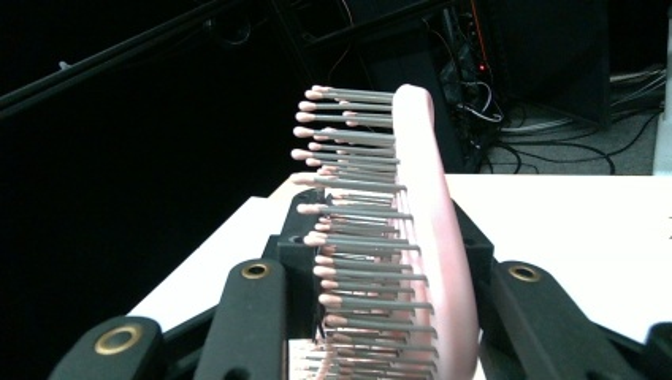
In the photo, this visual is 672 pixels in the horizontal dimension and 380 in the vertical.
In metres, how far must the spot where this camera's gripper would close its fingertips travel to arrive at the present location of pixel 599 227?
0.28

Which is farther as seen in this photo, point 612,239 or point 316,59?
point 316,59

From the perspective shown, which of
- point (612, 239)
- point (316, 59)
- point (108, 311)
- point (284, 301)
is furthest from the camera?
point (316, 59)

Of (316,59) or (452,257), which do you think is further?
(316,59)

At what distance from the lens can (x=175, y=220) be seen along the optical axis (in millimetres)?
1006

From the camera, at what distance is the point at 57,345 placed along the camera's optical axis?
83.3 cm

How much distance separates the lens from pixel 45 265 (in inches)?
31.85

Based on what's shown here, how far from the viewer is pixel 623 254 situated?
241 mm

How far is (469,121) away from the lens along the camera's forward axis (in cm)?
136.4

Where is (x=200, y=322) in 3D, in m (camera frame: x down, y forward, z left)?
(0.026, 0.066, 0.026)

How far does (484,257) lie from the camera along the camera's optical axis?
0.248 feet

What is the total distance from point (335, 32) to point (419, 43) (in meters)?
0.28

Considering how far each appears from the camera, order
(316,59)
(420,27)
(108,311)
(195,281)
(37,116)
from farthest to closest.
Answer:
1. (316,59)
2. (420,27)
3. (108,311)
4. (37,116)
5. (195,281)

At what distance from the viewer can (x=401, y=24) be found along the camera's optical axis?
3.544 ft

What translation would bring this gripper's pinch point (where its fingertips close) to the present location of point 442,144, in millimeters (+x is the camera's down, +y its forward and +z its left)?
(-178, 1198, -400)

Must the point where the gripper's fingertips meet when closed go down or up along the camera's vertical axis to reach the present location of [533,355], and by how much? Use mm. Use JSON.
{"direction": "down", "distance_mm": 19}

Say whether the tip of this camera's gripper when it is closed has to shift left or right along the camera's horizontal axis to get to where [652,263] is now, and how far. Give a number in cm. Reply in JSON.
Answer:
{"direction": "right", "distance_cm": 20.2}

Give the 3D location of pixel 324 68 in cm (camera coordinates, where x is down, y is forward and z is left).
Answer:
(-44.2, 125.8, 4.2)

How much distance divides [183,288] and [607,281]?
0.45m

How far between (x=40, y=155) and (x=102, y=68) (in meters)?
0.24

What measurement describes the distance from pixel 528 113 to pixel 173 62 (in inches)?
59.87

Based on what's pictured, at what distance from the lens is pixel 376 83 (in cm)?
125.9

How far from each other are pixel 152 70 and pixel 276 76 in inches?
16.41

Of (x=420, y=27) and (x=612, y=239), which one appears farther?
(x=420, y=27)

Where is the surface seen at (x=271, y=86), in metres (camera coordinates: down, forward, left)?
(-0.364, 1.210, 0.224)

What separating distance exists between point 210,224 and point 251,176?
208mm

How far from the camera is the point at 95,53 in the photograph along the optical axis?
83.7cm
